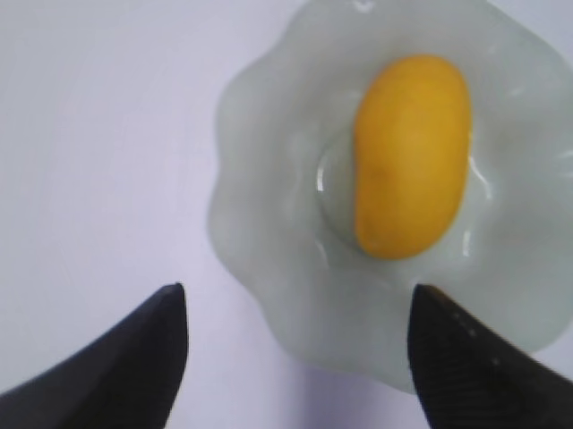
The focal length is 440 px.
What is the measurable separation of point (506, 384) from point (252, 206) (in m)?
0.183

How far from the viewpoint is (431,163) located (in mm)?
233

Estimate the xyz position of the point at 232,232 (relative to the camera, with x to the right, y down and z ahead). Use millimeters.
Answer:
(-32, 20, 257)

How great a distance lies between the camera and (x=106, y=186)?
285mm

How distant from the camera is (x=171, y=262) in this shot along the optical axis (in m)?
0.284

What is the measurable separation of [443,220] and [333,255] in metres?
0.074

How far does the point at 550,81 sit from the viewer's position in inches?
9.49

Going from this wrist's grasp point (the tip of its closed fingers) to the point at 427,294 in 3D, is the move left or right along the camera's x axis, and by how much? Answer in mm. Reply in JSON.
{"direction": "right", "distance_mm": 32}

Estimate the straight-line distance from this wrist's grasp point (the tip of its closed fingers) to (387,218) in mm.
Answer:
136

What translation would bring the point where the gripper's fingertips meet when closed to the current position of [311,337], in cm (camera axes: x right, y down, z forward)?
(1.3, 5.4, 16.3)

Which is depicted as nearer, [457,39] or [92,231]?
[457,39]

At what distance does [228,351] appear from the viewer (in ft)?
0.931

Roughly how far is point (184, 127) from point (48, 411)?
236 mm

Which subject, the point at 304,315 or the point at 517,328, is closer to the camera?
the point at 517,328

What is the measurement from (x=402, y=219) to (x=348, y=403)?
0.130m

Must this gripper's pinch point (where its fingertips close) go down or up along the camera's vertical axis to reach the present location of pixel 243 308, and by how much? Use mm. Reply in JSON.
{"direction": "down", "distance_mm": 36}

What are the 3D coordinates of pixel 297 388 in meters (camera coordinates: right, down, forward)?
(0.007, 0.122, 0.284)

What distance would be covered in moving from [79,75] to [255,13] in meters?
0.120

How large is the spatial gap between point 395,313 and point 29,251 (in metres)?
0.235

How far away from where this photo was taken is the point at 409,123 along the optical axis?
0.776ft

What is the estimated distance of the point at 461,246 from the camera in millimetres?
282

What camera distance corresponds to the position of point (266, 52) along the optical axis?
0.939 ft

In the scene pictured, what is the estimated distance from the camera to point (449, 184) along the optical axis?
23.5 centimetres

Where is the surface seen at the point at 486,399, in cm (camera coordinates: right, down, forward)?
(3.4, 3.5, 7.7)

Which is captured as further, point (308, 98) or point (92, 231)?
point (92, 231)
